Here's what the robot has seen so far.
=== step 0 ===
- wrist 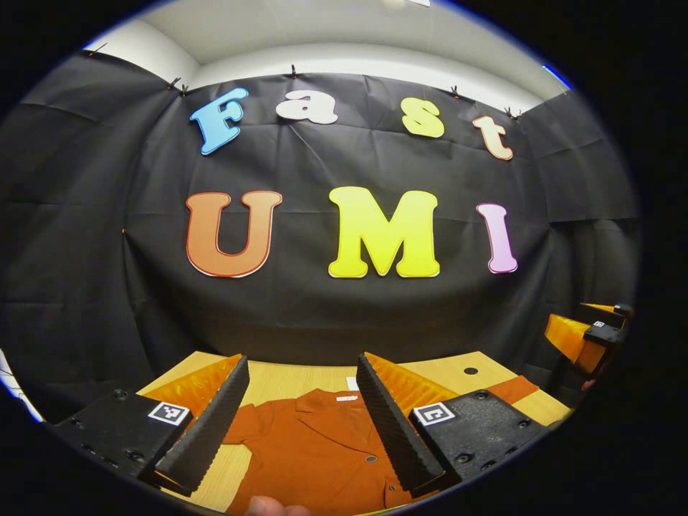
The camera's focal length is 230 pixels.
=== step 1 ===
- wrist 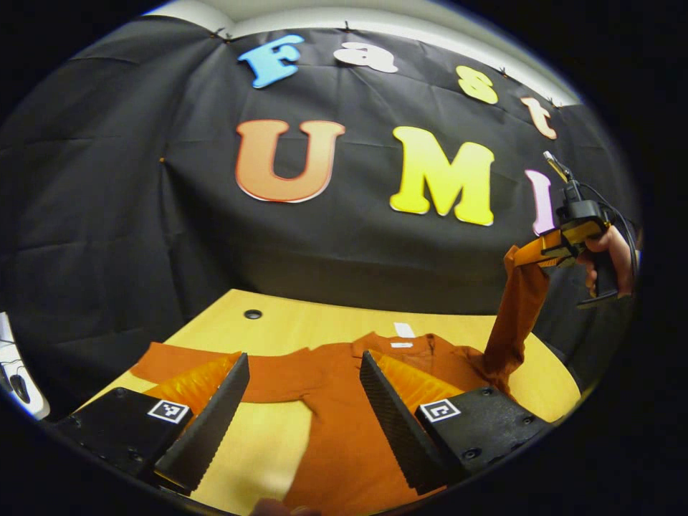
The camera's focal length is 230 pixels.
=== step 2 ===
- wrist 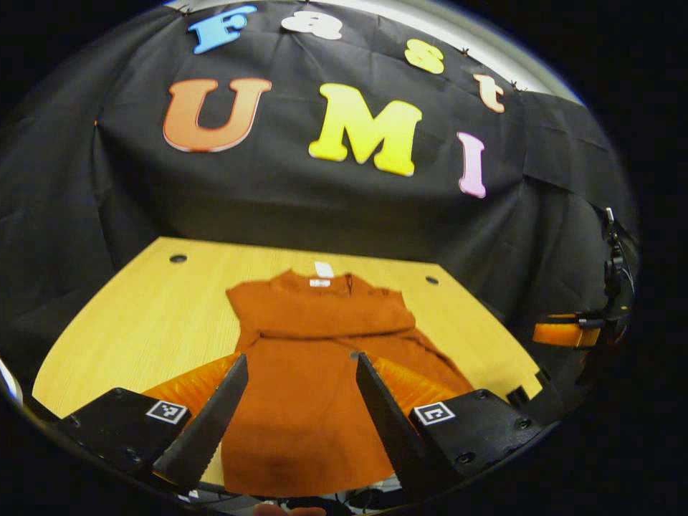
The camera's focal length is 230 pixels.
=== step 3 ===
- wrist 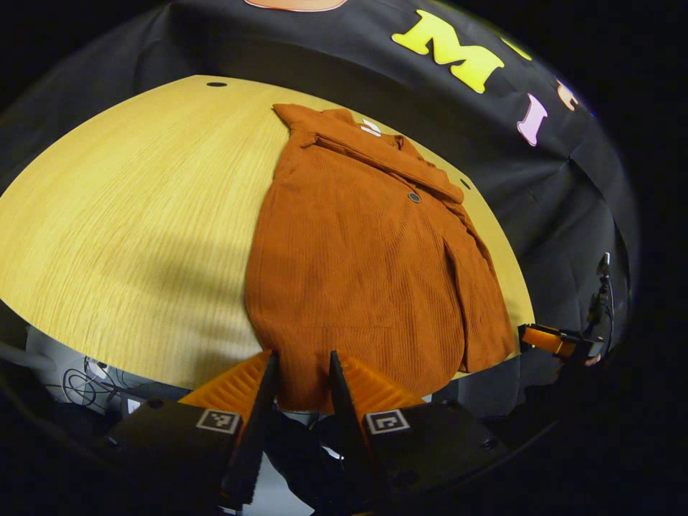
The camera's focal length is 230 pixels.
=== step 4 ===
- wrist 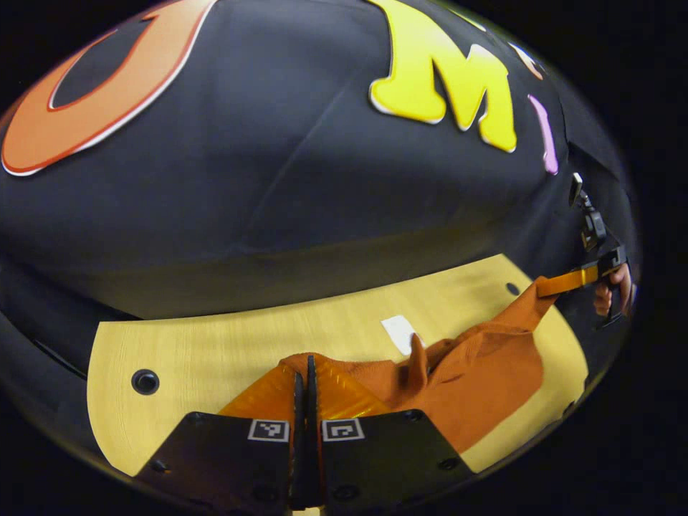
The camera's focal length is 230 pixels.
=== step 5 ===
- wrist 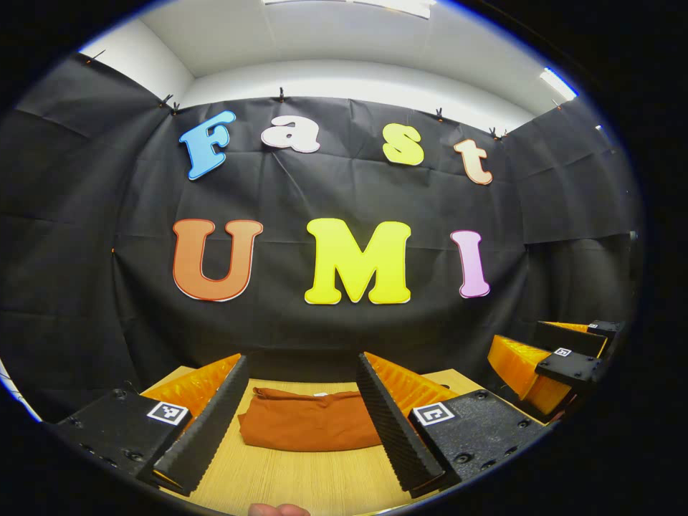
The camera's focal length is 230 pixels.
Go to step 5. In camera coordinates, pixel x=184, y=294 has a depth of 33 centimeters.
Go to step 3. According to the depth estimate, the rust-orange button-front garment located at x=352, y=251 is 21 centimeters from the camera.
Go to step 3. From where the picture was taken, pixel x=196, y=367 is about 11 centimeters away.
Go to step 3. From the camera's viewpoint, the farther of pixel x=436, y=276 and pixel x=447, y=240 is pixel x=447, y=240.
